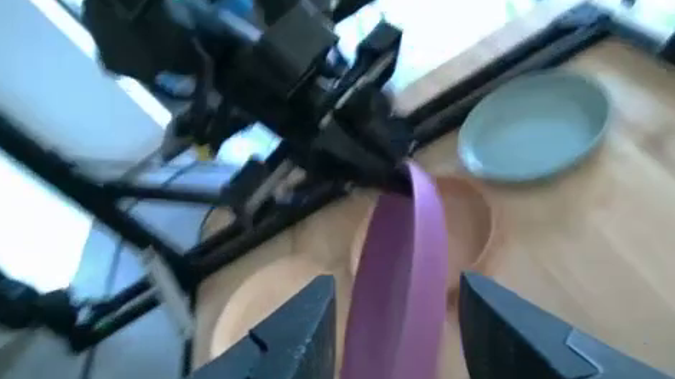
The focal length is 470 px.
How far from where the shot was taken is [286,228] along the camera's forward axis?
744mm

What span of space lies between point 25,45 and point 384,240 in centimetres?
294.5

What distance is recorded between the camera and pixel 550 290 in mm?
445

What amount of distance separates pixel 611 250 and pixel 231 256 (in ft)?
1.798

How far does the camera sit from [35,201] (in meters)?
2.953

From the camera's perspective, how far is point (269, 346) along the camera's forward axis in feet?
0.224

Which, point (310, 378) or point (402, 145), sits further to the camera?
point (402, 145)

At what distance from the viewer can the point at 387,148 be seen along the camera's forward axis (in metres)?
0.329

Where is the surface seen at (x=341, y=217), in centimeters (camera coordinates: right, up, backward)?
(0.6, -4.2, -69.1)

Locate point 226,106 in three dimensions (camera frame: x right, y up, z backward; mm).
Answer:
(-80, 59, -341)

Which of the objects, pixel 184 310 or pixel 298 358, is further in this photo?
pixel 184 310

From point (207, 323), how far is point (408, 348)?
0.554m

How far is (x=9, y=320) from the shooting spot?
779 mm

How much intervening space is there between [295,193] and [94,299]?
451 mm

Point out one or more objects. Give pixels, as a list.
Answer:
- purple plate [402, 315]

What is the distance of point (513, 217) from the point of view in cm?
52.6

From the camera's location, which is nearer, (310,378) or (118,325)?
(310,378)

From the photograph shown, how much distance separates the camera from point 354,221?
668 millimetres
